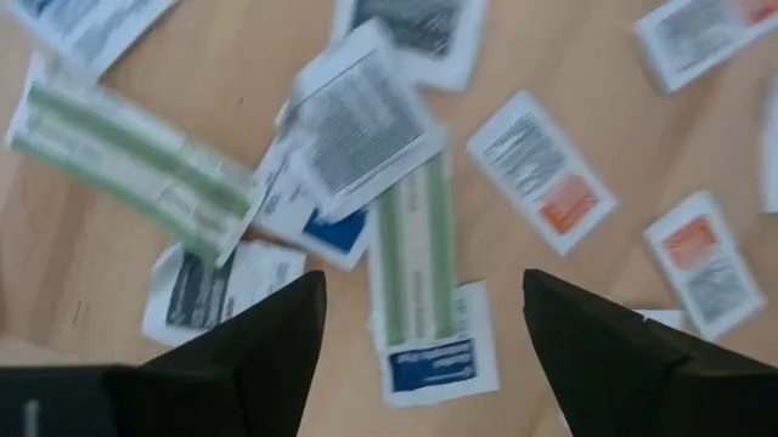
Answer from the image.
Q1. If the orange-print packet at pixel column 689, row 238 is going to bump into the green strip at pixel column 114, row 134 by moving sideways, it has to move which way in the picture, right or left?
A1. left

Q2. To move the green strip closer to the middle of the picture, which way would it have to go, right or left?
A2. right

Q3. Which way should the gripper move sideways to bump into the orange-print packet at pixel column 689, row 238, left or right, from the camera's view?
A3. right

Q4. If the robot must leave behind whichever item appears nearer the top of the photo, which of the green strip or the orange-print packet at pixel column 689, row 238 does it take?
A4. the orange-print packet

